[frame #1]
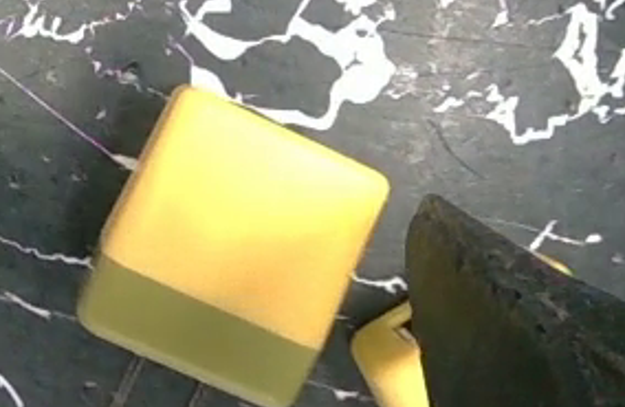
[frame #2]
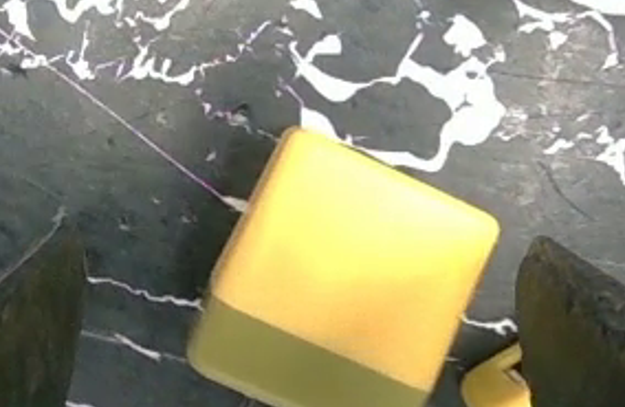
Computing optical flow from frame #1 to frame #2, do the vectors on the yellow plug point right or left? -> right
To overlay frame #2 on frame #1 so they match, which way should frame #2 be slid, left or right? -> left
